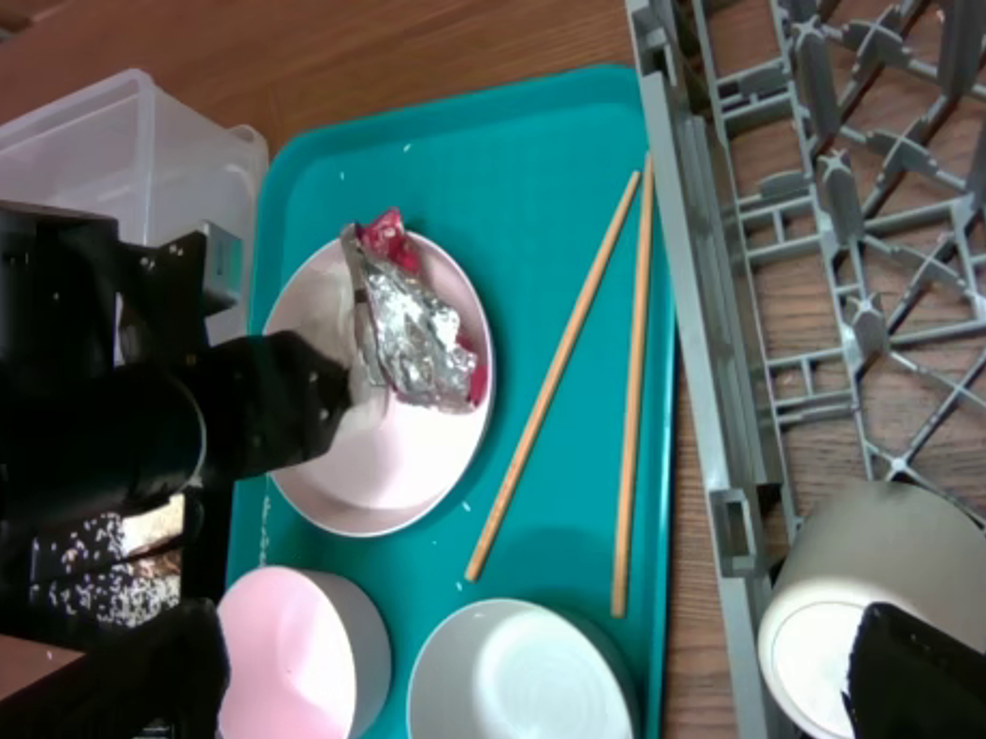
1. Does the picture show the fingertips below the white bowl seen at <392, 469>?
Yes
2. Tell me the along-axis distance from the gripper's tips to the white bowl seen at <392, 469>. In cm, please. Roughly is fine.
29 cm
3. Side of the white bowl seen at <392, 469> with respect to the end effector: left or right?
Left
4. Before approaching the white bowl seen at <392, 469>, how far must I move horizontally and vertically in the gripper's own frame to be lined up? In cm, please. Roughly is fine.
Left 9 cm / down 15 cm
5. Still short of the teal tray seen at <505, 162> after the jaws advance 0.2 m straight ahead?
Yes
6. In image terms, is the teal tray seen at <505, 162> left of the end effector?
Yes
